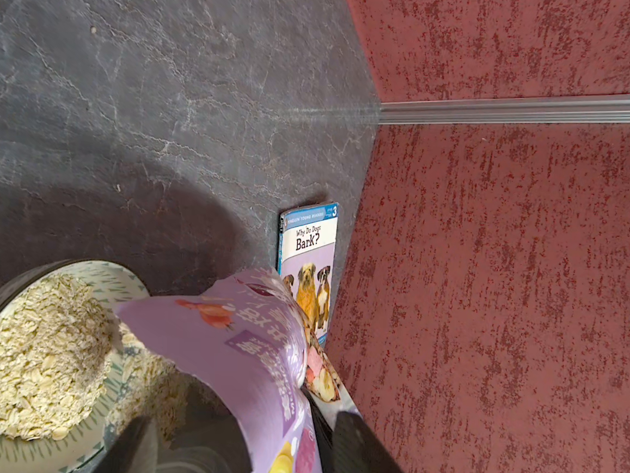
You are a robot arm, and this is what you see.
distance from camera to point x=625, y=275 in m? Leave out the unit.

0.680

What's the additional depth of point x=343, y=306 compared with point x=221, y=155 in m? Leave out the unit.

0.440

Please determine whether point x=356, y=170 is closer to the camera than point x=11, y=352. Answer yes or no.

No

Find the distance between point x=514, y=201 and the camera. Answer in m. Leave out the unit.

0.762

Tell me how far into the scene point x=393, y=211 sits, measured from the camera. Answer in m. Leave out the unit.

0.829

